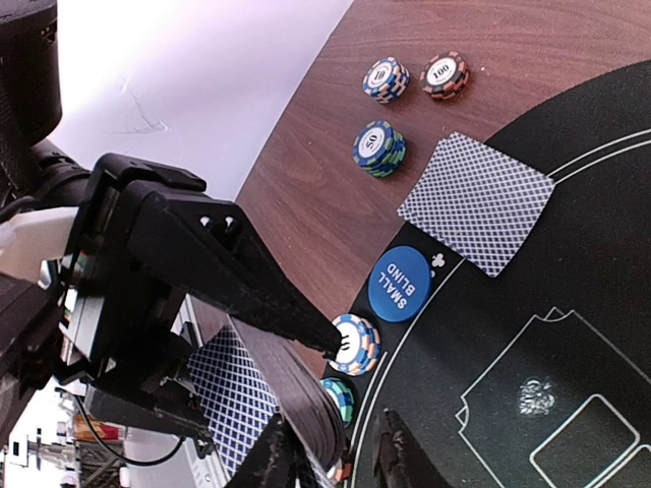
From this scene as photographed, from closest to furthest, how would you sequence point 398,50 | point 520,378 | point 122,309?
point 122,309 < point 520,378 < point 398,50

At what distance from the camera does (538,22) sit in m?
0.182

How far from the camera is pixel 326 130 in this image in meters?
0.345

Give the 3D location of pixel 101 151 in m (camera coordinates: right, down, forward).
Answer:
(-0.336, -0.131, 0.418)

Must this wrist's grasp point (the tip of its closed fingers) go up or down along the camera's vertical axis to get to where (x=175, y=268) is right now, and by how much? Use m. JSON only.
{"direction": "up", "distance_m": 0.046}

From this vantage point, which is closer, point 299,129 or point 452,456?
point 452,456

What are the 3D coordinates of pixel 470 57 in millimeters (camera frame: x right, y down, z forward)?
(107, -141, 224)

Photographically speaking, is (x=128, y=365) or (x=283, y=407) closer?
(x=283, y=407)

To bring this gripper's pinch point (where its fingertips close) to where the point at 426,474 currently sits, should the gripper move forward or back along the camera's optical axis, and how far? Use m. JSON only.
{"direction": "back", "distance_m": 0.034}

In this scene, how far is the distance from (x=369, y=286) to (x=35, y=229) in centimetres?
19.7

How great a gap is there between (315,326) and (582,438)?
133 millimetres

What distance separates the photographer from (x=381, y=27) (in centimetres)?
32.7

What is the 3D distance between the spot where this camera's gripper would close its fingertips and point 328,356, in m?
0.030

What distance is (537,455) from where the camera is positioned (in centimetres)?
12.2

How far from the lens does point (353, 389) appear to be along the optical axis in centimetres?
22.0

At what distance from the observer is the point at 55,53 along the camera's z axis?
9.9 cm

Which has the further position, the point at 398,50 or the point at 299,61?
the point at 299,61

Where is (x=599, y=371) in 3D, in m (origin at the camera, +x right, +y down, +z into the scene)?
(0.121, 0.059, 0.115)

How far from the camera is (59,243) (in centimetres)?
9.4

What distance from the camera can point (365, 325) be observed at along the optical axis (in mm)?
220

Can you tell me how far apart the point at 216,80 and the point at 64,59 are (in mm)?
223

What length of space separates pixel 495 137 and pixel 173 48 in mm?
416

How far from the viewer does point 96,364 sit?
11.7cm

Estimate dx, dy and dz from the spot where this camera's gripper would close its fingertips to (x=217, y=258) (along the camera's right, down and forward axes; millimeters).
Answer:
(-36, -49, 8)

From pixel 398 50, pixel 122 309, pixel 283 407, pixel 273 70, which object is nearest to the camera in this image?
pixel 283 407

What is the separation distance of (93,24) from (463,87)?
0.449 m

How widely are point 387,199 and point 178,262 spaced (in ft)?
0.598
